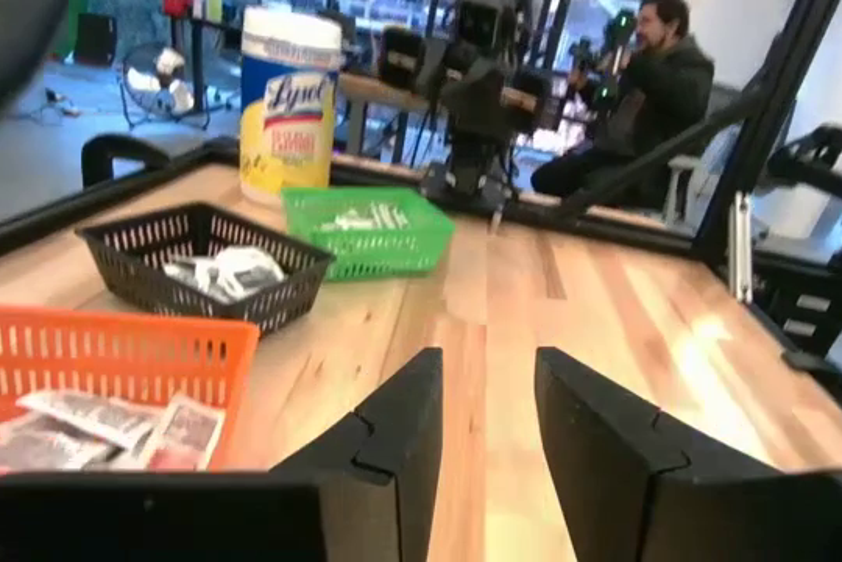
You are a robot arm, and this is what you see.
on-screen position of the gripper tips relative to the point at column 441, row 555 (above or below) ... above
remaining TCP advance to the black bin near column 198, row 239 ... 345 millimetres
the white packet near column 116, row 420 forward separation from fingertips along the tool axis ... 124 millimetres
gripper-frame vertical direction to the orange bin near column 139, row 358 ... down
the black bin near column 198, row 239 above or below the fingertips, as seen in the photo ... above
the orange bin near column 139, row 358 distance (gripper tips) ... 256 millimetres
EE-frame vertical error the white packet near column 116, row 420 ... 100 millimetres down
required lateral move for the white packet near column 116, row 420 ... left
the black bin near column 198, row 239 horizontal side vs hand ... left
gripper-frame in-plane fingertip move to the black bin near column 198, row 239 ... 235 millimetres left, then 61 millimetres down
